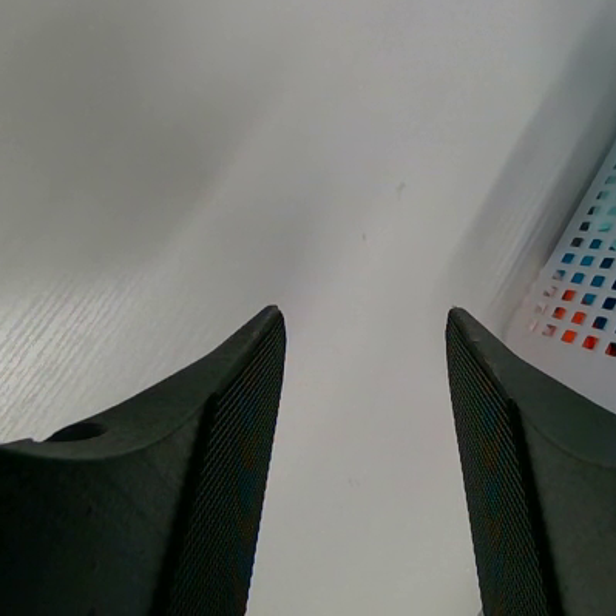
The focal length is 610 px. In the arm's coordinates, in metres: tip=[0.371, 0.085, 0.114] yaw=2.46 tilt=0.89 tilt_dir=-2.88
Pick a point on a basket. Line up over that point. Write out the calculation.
Basket: pixel (605, 321)
Spot straight below the gripper: (214, 251)
Gap right in the picture ≈ 0.168 m
Gap up in the picture ≈ -0.043 m
Picture right, in the arm's axes = (cos(yaw), sin(yaw)) = (cos(2.46), sin(2.46)) = (-0.777, 0.630)
Picture up, in the arm's axes = (-sin(yaw), cos(yaw)) = (-0.630, -0.777)
Move = gap right × picture right + gap up × picture up = 0.168 × (-0.777, 0.630) + (-0.043) × (-0.630, -0.777) = (-0.103, 0.139) m
Goal = tip + move = (0.371, 0.085) + (-0.103, 0.139) = (0.268, 0.224) m
Distance to move = √((-0.103)² + 0.139²) = 0.173 m
Lined up to begin with (within 0.02 m)? 0.173 ≥ 0.02, so no
